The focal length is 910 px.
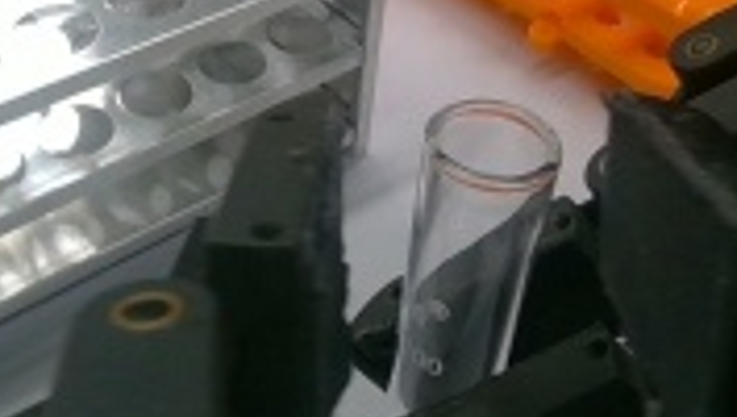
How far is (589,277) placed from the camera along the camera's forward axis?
0.145 metres

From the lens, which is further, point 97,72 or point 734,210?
point 97,72

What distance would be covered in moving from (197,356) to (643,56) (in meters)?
0.264

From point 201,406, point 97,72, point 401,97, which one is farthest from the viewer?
point 401,97

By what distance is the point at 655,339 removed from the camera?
8.5 cm

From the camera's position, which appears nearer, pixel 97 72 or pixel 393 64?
pixel 97 72

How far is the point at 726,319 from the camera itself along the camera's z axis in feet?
0.235

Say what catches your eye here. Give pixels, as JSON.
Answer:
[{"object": "clear glass test tube", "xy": [480, 223]}]

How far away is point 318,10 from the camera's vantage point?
0.802ft

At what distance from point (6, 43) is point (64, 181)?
0.114 feet

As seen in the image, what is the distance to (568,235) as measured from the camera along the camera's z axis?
0.459 feet

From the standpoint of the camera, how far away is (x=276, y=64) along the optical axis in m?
0.244

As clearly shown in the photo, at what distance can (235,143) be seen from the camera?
25.0cm

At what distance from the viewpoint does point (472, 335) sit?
0.117m

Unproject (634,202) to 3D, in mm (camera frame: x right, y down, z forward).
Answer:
(27, -1, 90)

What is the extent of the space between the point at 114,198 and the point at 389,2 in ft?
0.508

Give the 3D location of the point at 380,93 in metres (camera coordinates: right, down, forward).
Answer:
(0.004, -0.039, 0.308)
